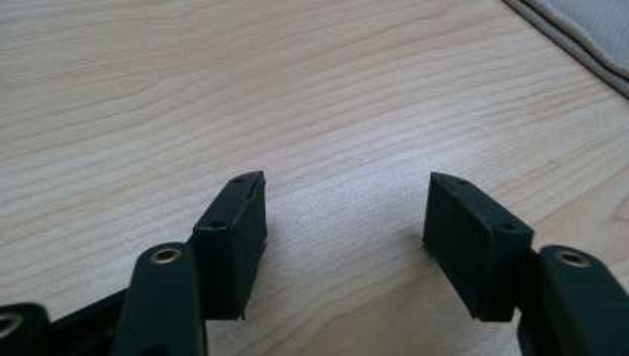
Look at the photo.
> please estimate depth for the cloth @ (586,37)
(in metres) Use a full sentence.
The depth of the cloth @ (586,37) is 0.16 metres.
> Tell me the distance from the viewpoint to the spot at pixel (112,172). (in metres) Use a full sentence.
From where the picture was taken, the spot at pixel (112,172) is about 0.12 metres away.
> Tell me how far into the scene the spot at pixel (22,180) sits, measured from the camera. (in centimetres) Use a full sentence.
The camera sees the spot at pixel (22,180) at a depth of 12 centimetres.
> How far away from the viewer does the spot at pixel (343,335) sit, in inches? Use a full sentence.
The camera sees the spot at pixel (343,335) at a depth of 4 inches.
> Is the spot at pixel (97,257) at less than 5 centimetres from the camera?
No.
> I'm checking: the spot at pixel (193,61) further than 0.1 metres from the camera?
Yes.
